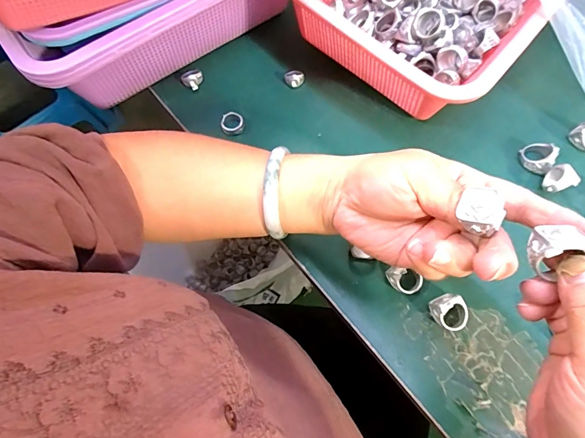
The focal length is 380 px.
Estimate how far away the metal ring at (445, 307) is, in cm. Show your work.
Endpoints: (429, 312), (468, 312)
Real size ≈ 3.0 cm
Apparent size = 468 - 429 = 39 px
Depth = focal length · real size / apparent size = 380 · 3.0 / 39 = 29.2 cm
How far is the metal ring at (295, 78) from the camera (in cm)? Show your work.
Endpoints: (283, 78), (304, 78)
Real size ≈ 2.2 cm
Apparent size = 304 - 283 = 21 px
Depth = focal length · real size / apparent size = 380 · 2.2 / 21 = 39.8 cm
